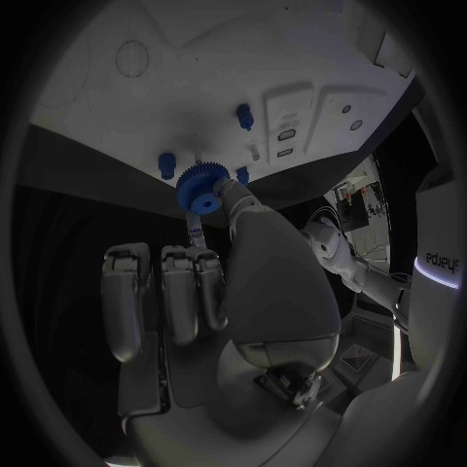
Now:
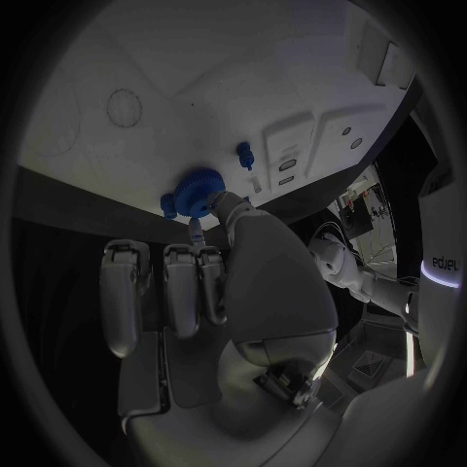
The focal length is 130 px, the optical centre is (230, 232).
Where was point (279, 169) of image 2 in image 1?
[278, 139]
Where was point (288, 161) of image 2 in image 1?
[287, 131]
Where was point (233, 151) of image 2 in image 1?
[234, 112]
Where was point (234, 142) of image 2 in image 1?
[235, 102]
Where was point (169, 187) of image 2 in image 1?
[169, 146]
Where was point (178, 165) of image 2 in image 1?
[179, 122]
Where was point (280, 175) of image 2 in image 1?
[279, 145]
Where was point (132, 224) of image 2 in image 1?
[129, 188]
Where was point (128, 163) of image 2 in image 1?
[130, 116]
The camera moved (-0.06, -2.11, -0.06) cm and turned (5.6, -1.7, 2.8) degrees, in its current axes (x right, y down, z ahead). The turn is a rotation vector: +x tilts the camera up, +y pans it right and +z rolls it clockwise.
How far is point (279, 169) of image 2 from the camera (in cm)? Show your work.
In image 1: (278, 139)
Lens distortion: too large to triangulate
Depth by eye ≈ 15.5 cm
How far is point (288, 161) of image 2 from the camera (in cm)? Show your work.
In image 1: (287, 131)
Lens distortion: too large to triangulate
Depth by eye ≈ 14.2 cm
